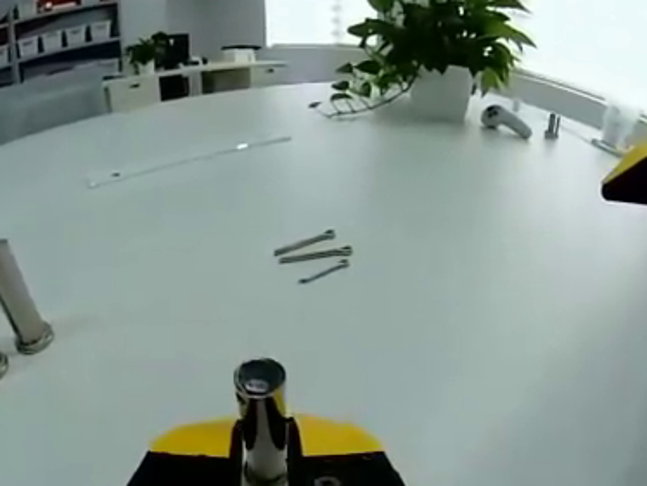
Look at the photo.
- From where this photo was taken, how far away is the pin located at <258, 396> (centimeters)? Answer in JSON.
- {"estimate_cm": 8.7}
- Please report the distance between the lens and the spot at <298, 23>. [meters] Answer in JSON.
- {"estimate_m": 3.393}
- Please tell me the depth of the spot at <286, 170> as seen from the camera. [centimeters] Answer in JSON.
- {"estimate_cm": 40.8}
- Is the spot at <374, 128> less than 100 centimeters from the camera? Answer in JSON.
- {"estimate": true}
